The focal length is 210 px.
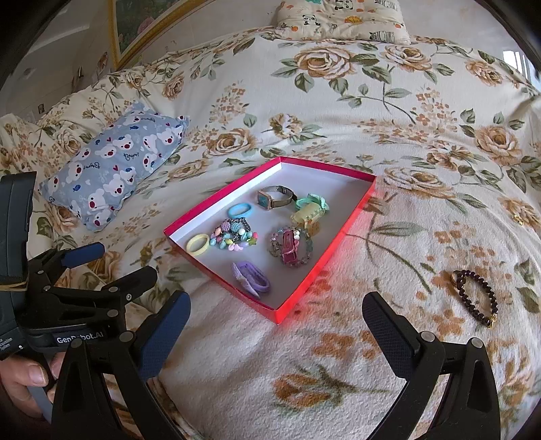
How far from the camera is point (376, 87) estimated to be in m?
0.43

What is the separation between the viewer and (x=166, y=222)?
36.5cm

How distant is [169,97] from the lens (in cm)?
68.5

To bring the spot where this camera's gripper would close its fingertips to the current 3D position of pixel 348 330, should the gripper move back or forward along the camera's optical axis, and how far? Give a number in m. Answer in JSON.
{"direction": "forward", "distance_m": 0.028}

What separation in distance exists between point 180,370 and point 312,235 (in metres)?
0.22

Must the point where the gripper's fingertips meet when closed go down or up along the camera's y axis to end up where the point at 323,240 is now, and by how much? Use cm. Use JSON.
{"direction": "up", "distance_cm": 2.6}

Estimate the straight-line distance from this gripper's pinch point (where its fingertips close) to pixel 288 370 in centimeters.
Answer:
7.6

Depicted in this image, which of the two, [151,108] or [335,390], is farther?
[151,108]

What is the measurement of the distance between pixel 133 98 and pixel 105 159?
0.42 m

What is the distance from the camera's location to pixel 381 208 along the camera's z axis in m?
0.29

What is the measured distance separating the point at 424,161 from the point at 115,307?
0.56 metres

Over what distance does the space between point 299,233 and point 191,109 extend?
0.71 m

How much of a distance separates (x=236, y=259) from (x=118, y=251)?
0.29 m

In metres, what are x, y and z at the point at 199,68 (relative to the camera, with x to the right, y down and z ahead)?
(-0.291, -0.629, 0.577)

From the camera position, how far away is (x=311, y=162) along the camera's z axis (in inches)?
15.55

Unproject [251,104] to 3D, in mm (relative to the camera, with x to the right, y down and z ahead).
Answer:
(-74, -403, 566)

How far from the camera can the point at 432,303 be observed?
0.15 metres

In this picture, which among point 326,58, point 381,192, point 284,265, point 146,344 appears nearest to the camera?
point 146,344

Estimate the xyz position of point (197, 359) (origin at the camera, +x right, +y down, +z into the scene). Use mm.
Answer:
(-74, 121, 161)

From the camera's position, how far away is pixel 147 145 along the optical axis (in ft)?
1.93

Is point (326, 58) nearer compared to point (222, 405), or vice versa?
point (222, 405)

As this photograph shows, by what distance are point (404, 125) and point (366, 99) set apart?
0.13 m

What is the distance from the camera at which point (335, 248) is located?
0.23m

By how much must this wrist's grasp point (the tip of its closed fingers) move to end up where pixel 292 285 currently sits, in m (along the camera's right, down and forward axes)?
(0.018, 0.020, 0.083)

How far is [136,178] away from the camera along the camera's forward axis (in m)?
0.57

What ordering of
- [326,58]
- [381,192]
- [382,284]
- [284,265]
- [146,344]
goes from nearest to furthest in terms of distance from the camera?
[146,344]
[382,284]
[284,265]
[381,192]
[326,58]

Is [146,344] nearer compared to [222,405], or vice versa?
[146,344]
